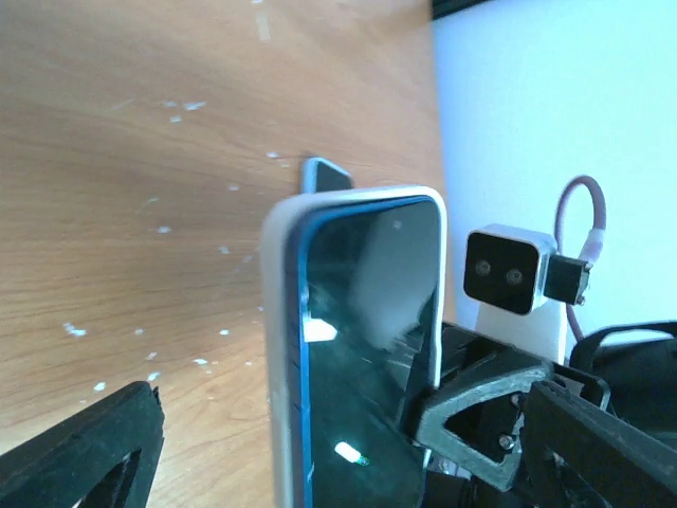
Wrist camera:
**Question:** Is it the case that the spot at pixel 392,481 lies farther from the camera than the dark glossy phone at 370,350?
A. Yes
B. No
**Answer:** A. Yes

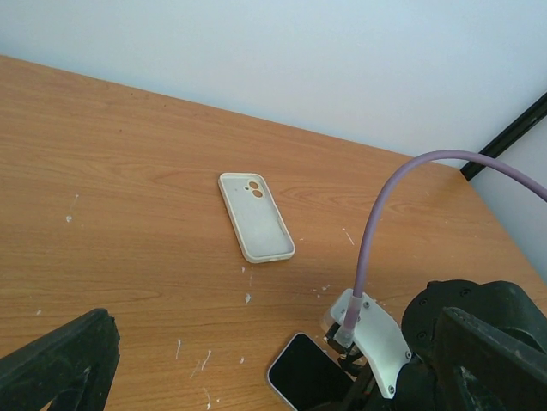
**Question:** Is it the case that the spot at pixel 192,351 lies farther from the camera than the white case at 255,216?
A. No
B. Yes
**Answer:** A. No

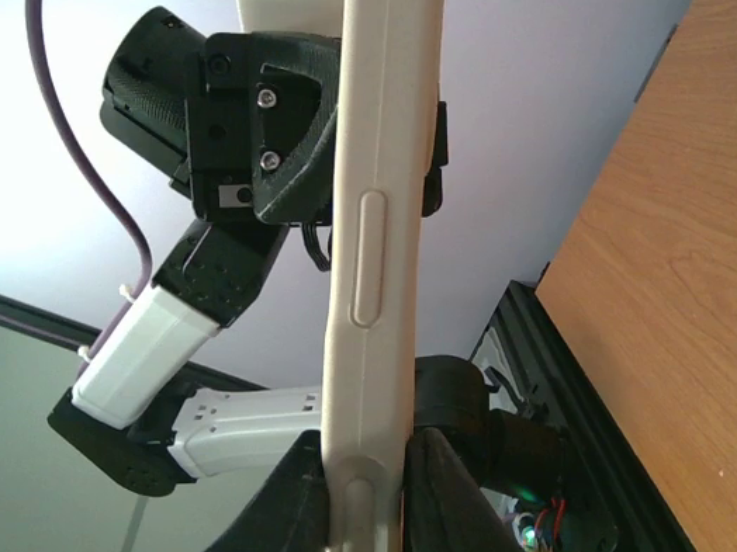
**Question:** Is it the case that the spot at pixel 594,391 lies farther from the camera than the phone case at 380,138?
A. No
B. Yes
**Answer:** B. Yes

